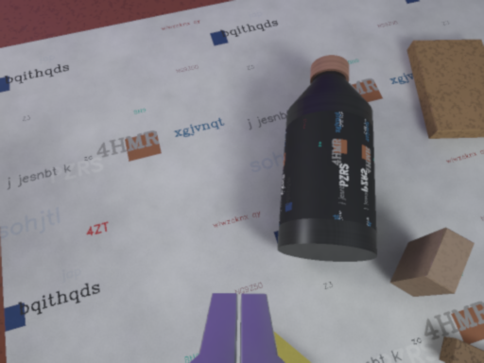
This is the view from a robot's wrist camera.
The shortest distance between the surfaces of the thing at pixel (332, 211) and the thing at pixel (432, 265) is 25 mm.
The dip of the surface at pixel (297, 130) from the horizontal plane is 55°.
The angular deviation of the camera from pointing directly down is 20°.
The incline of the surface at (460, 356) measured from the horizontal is 0°.
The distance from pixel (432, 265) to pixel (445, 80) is 174 mm.
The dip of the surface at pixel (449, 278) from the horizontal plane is 0°.
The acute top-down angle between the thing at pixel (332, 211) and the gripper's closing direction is 85°.
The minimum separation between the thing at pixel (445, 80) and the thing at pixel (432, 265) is 92 mm.
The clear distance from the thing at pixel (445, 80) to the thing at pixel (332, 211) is 62 mm.
